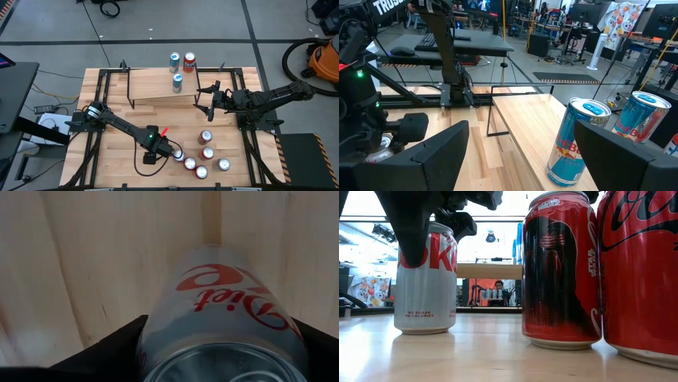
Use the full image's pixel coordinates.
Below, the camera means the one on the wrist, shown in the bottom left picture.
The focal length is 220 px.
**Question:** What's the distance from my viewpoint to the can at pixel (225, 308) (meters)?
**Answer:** 0.066 m

